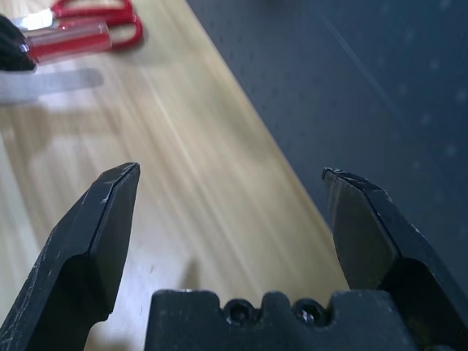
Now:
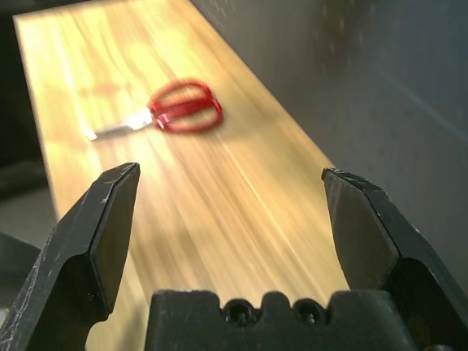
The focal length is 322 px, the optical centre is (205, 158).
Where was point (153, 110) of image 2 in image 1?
[57, 14]
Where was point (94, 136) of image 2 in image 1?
out of view
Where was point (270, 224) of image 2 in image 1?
[183, 160]
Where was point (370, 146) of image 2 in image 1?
[293, 91]
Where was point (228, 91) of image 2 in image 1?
[152, 9]
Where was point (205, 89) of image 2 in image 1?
[125, 2]
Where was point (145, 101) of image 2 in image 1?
[49, 2]
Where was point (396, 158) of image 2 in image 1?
[315, 105]
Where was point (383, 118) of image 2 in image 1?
[311, 62]
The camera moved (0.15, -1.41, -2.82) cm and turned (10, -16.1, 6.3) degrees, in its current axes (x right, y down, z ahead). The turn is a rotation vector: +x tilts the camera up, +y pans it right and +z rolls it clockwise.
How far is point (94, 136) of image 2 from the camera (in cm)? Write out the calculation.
In image 1: out of view, so can't triangulate
Depth ~ 37.4 cm
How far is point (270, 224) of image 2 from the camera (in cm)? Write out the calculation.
In image 1: (183, 160)
Lens distortion: small
With the camera's turn undone = (183, 160) rotated by (-10, 16.1, -6.3) degrees = (279, 215)
Parallax in x = 279 - 270 = 9 px, too small to triangulate
Depth ~ 30.9 cm
